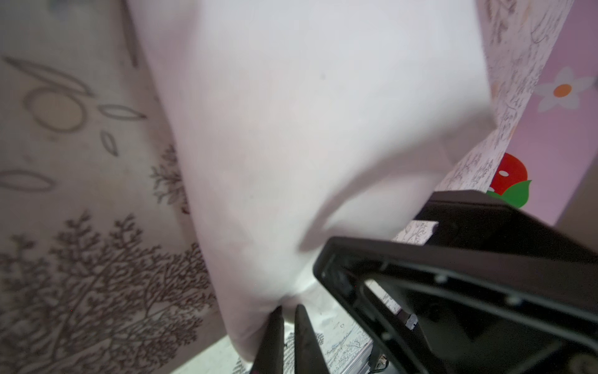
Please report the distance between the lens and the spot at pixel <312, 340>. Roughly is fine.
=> 7 cm, roughly.
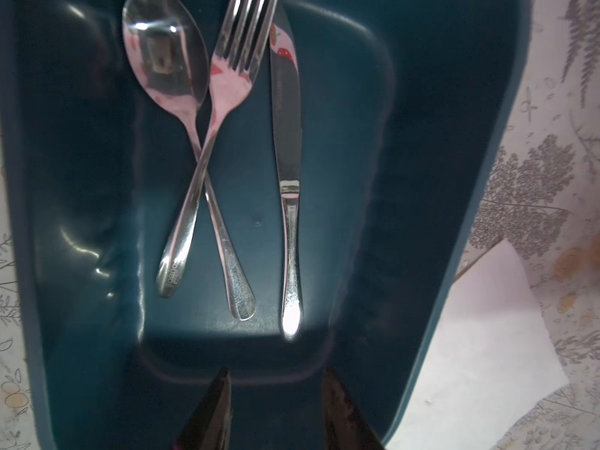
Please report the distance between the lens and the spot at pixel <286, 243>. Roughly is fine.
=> 16 cm, roughly.
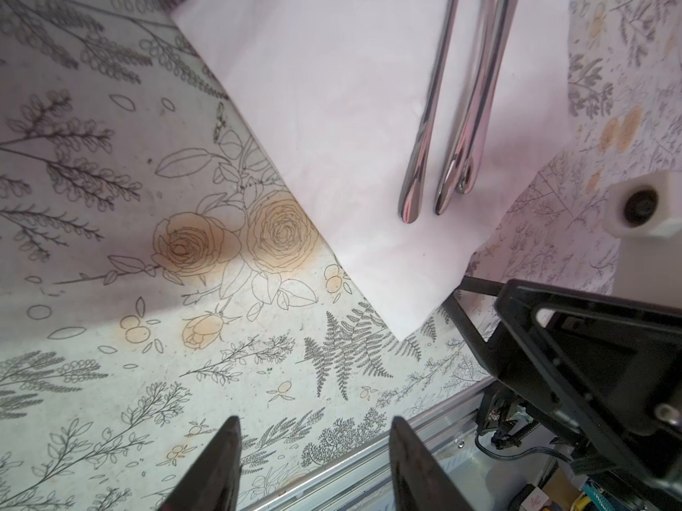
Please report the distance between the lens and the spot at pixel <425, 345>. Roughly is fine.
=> 24 cm, roughly.
